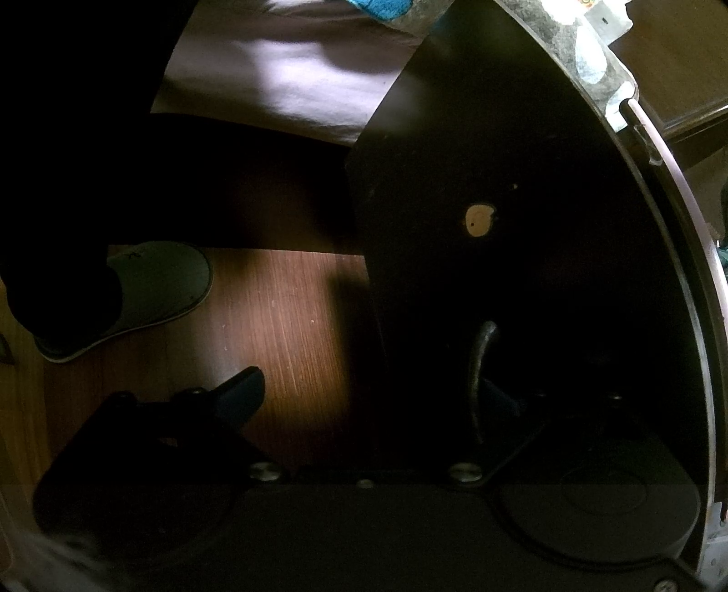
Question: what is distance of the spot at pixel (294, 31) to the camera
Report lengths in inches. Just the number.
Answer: 8.0

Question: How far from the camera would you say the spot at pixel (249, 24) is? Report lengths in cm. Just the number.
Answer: 18.6

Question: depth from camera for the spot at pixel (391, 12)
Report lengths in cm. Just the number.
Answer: 18.8

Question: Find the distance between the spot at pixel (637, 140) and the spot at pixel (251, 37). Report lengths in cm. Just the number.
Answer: 38.7

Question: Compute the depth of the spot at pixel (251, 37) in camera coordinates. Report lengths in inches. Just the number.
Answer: 7.8

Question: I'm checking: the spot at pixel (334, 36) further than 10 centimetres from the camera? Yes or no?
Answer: yes

